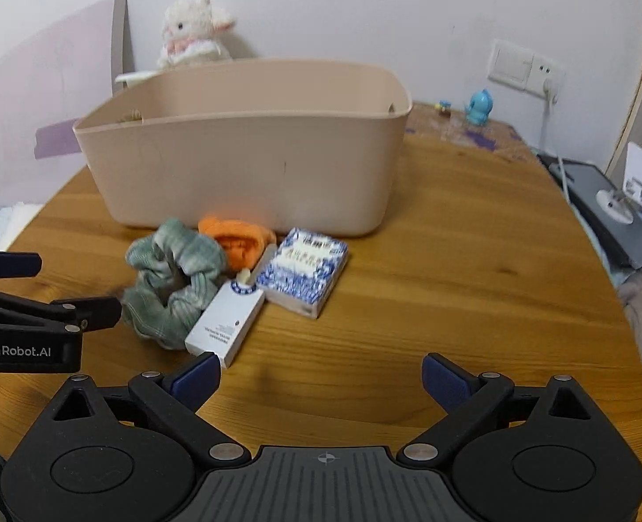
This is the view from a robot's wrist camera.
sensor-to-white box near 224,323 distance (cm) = 21.1
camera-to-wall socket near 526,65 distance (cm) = 49.5
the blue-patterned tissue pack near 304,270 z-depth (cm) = 23.7
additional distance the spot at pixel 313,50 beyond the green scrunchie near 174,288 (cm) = 34.8
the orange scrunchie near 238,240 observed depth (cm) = 25.9
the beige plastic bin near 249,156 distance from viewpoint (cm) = 22.2
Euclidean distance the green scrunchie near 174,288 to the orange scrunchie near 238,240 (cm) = 6.5
